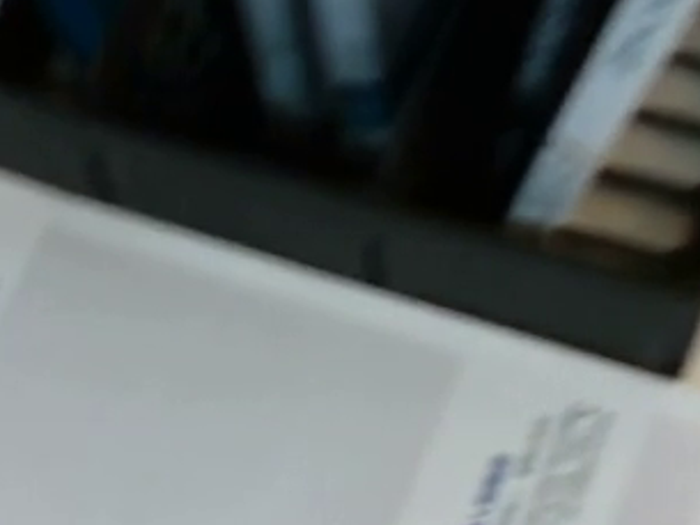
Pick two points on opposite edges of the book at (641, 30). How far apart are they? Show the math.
Actual span ~ 1.4 cm
Edges: (613, 12), (671, 49)
Apparent span = sqrt((671 - 613)**2 + (49 - 12)**2) = 69 px
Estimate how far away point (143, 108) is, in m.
0.382
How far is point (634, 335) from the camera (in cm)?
34.8
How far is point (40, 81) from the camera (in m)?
0.467
